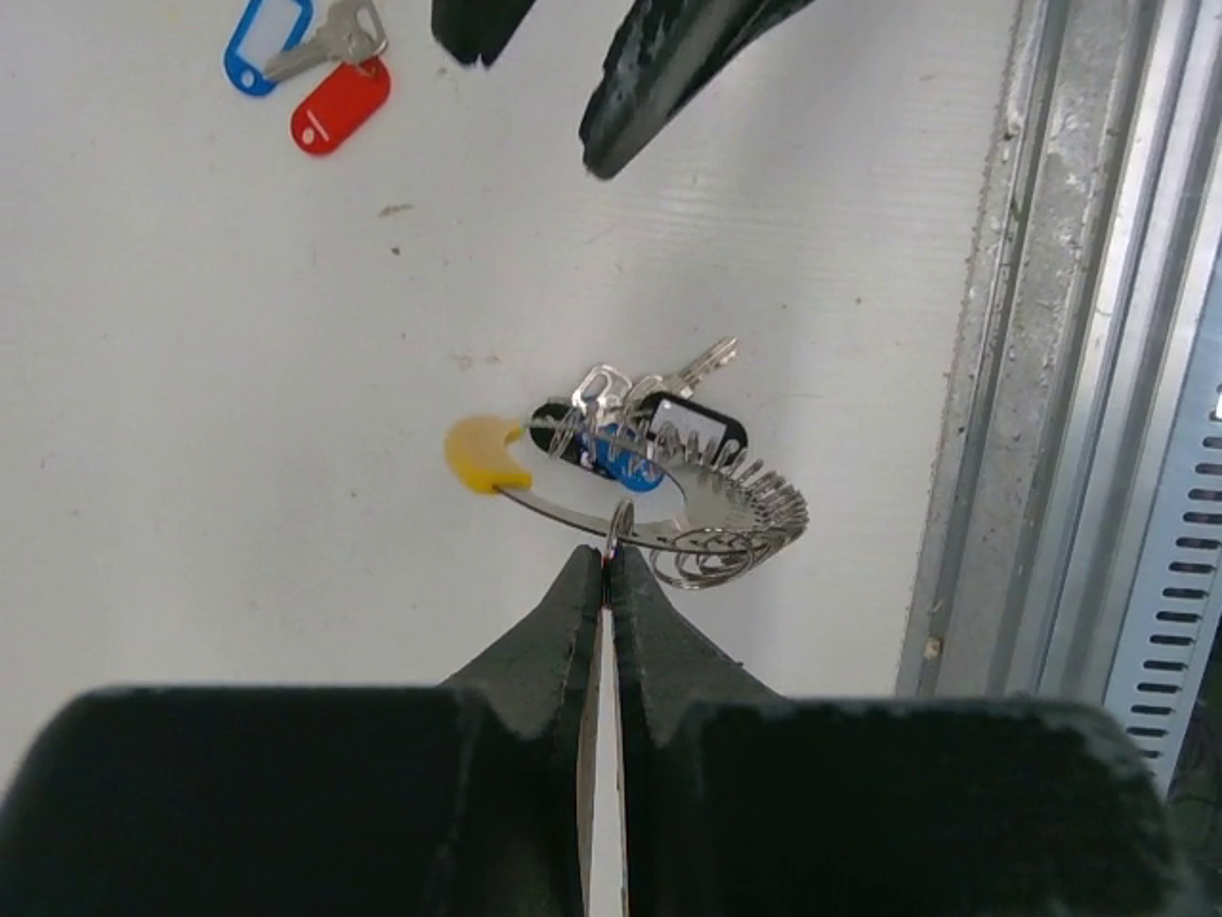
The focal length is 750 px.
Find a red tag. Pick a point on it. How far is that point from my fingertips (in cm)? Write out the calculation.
Where the fingertips would meet: pixel (612, 556), depth: about 14.9 cm
Red tag: pixel (354, 90), depth: about 29.8 cm
Ahead = object depth - fingertip depth = 29.8 - 14.9 = 14.9 cm
Right of the fingertips: about -10.4 cm
Down from the fingertips: about -16.9 cm
Straight-line distance = sqrt(ahead^2 + right^2 + down^2) = sqrt(14.9^2 + (-10.4)^2 + (-16.9)^2) = 24.8 cm
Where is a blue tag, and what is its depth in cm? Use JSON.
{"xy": [273, 27], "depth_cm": 29.5}
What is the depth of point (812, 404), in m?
0.31
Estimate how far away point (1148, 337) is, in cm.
29.2
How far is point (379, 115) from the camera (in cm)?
30.1
